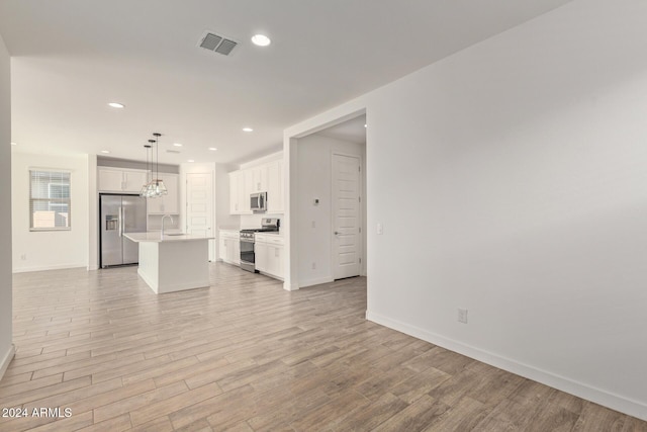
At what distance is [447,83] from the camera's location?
2.85m

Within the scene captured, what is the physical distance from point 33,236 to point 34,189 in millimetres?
1048

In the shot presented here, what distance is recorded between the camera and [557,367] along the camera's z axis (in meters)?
2.21

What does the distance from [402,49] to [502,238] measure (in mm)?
1820

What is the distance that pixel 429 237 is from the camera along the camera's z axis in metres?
3.01

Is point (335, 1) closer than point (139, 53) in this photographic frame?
Yes

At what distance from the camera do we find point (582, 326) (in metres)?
2.09

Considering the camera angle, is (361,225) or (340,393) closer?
(340,393)

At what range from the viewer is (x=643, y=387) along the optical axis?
1876mm

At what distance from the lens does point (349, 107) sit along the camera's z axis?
3.89 m

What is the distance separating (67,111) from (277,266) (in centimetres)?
390

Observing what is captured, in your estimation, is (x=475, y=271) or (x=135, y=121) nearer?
(x=475, y=271)

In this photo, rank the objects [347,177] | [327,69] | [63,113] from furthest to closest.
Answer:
[347,177] > [63,113] > [327,69]

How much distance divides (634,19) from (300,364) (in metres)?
3.33

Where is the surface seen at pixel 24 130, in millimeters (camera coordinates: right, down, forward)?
(-4926, -1417, 5016)

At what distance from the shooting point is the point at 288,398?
211cm

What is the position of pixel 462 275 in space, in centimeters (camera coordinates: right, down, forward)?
(125, 54, 274)

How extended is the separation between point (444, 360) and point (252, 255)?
473 cm

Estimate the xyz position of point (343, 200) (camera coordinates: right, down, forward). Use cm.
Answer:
(37, -29, 579)

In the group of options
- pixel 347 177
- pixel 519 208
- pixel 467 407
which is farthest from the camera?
pixel 347 177

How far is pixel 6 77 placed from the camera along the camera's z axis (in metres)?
2.57

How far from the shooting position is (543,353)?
2270 millimetres

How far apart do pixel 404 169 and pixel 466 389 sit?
6.68 feet
